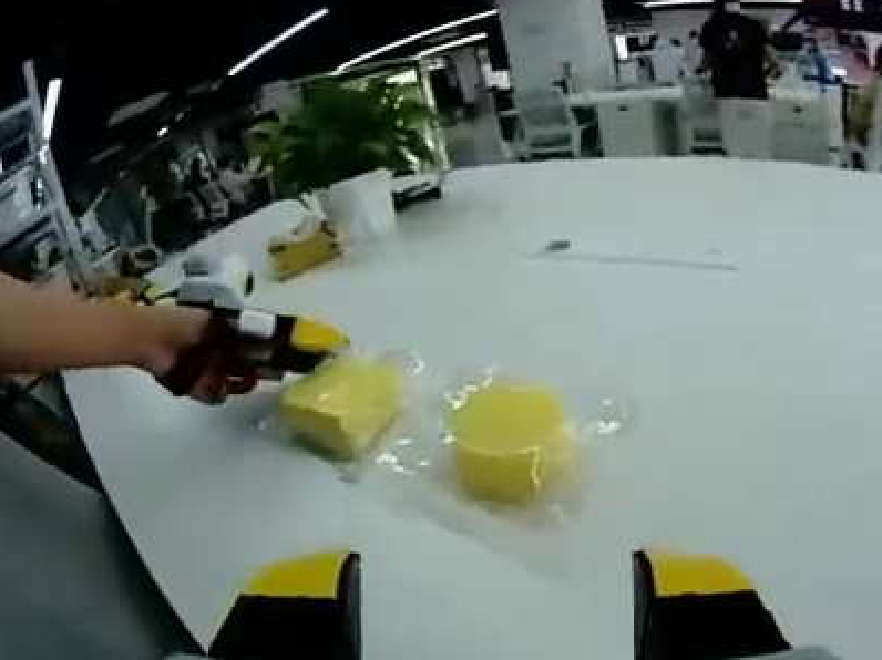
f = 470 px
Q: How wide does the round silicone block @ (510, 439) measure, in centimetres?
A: 7.5 cm
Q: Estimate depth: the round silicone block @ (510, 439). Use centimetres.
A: 27.7 cm
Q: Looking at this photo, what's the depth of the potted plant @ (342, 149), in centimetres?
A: 75.6 cm
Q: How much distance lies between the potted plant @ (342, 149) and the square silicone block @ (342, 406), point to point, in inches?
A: 23.6 in
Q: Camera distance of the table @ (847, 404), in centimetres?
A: 27.2 cm
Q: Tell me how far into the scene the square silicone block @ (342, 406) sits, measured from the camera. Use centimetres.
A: 34.3 cm
